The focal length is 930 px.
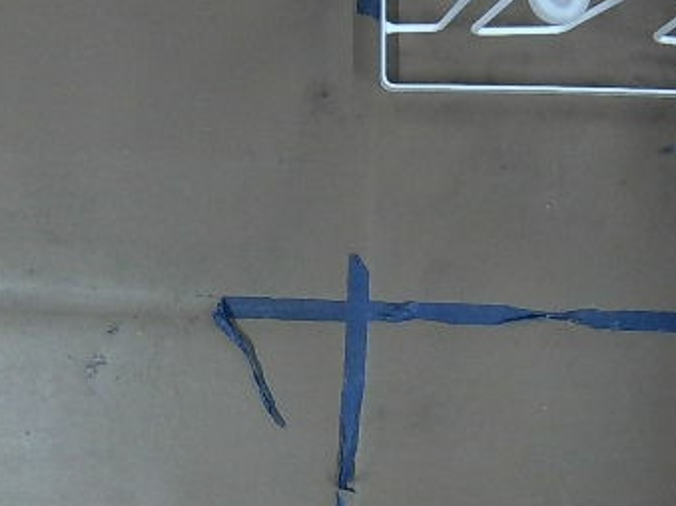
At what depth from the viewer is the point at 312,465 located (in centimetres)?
43.8

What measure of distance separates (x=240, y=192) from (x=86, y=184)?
6.8 cm

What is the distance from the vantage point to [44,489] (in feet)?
1.428

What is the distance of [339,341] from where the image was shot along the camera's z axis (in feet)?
1.428

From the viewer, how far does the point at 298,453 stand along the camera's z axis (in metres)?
0.438

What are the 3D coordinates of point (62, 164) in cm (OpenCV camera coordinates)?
(-12.3, -3.9, 42.7)

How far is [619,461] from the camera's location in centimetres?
44.3

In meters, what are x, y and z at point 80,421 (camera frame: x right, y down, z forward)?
(-0.118, 0.078, 0.434)

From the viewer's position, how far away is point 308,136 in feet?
1.410

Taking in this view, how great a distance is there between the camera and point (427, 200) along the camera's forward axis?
43.3 cm

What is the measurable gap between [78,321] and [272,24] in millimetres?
161

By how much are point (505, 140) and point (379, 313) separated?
10.0cm

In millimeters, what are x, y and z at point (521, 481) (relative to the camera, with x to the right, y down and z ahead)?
(89, 111, 442)

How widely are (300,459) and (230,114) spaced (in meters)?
0.164

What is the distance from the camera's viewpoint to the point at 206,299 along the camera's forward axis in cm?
43.3

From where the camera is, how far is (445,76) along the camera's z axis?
430 millimetres

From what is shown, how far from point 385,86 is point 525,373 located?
15.1 centimetres

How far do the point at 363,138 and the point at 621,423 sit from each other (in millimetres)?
186
